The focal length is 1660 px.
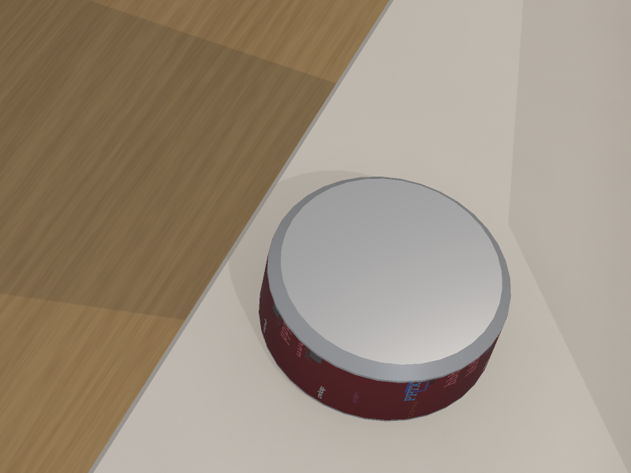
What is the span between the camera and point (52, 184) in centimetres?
163.0

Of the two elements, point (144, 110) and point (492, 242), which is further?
point (144, 110)

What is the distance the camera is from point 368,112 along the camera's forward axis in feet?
2.147

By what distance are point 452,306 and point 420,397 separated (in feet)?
0.107

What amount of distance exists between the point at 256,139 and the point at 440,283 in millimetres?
1141

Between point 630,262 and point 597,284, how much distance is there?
0.018m

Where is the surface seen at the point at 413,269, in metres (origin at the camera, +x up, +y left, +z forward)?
(-0.011, -0.034, 0.570)

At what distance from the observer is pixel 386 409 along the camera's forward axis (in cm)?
56.2

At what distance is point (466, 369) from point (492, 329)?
17 mm

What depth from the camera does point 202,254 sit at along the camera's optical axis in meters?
1.606

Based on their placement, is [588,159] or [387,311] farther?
[588,159]

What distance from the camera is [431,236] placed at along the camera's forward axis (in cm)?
57.9

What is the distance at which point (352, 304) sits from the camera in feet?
1.830

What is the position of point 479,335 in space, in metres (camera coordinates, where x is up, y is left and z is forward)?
(-0.033, -0.055, 0.558)

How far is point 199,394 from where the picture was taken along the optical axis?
570mm

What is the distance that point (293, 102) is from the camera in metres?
1.734

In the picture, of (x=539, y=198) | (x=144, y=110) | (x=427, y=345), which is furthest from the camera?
(x=144, y=110)

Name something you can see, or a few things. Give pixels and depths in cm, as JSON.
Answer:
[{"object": "can", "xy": [382, 298], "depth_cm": 56.1}]
